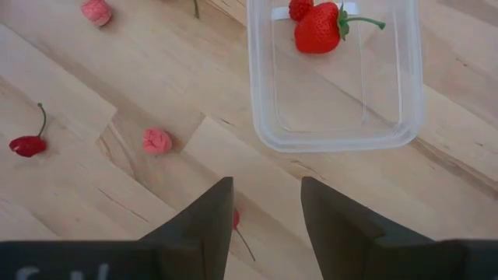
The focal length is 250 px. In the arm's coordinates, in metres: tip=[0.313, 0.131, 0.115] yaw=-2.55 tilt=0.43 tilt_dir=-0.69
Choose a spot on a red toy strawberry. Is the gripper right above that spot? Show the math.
Red toy strawberry: at (322, 28)
Going straight down, the gripper lands at: (276, 168)
Gap right in the image ≈ 0.039 m
Gap up in the image ≈ 0.117 m
Image right, in the arm's axes = (cos(yaw), sin(yaw)) = (cos(-2.55), sin(-2.55)) = (-0.830, -0.558)
Image up, in the arm's axes = (-sin(yaw), cos(yaw)) = (0.558, -0.830)
Move = gap right × image right + gap up × image up = 0.039 × (-0.830, -0.558) + 0.117 × (0.558, -0.830) = (0.033, -0.119) m
Goal = tip + move = (0.313, 0.131) + (0.033, -0.119) = (0.346, 0.012) m
Length of the move = √(0.033² + (-0.119)²) = 0.123 m
Lined up (within 0.02 m)? 0.123 ≥ 0.02, so no
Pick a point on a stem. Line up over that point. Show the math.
Stem: at (40, 105)
Going straight down, the gripper lands at: (276, 168)
Gap right in the image ≈ -0.244 m
Gap up in the image ≈ 0.062 m
Image right, in the arm's axes = (cos(yaw), sin(yaw)) = (cos(-2.55), sin(-2.55)) = (-0.830, -0.558)
Image up, in the arm's axes = (-sin(yaw), cos(yaw)) = (0.558, -0.830)
Move = gap right × image right + gap up × image up = -0.244 × (-0.830, -0.558) + 0.062 × (0.558, -0.830) = (0.237, 0.085) m
Goal = tip + move = (0.313, 0.131) + (0.237, 0.085) = (0.550, 0.216) m
Length of the move = √(0.237² + 0.085²) = 0.252 m
Lined up already (within 0.02 m)? 0.252 ≥ 0.02, so no
